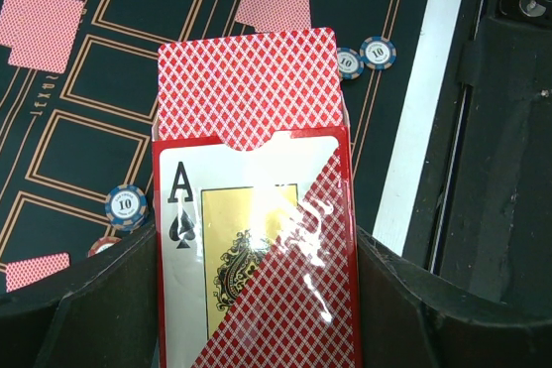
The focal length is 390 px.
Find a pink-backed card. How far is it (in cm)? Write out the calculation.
Pixel: (21, 274)
Edges: (6, 278), (69, 257)
Apparent span = √((69 - 6)² + (278 - 257)²) = 66 px
Actual span ≈ 6.3 cm
Depth = focal length · actual span / apparent span = 390 · 6.3 / 66 = 37.2 cm
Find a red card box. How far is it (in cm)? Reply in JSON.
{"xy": [280, 356], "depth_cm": 11.9}
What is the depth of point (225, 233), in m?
0.123
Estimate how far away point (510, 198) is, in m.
0.402
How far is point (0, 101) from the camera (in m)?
0.409
